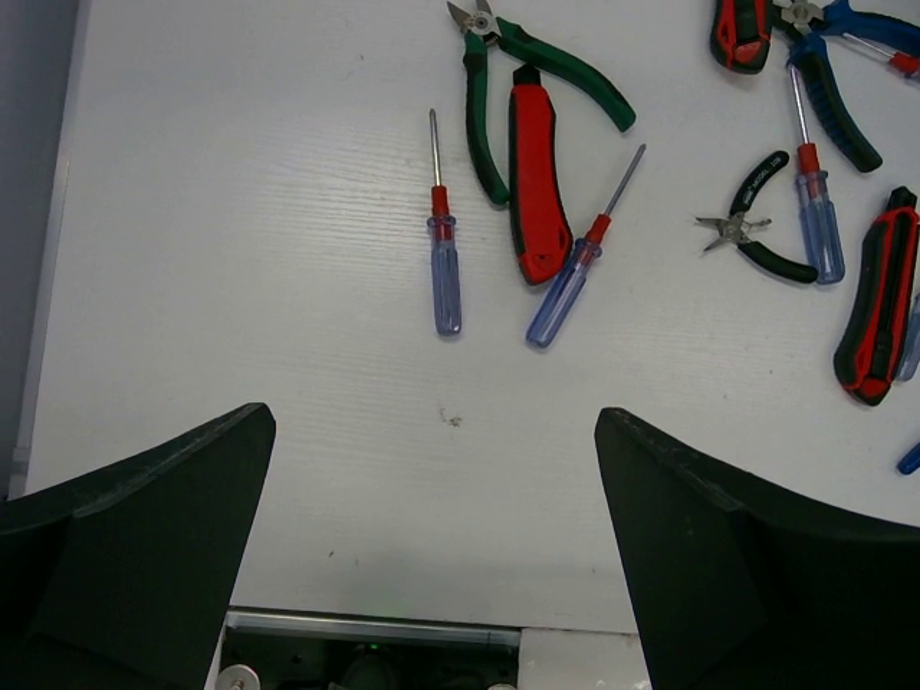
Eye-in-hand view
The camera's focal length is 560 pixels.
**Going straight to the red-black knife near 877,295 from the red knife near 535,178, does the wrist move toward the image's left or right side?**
right

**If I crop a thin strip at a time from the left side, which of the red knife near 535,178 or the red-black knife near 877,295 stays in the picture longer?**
the red-black knife

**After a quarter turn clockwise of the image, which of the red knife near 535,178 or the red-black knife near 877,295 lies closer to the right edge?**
the red knife

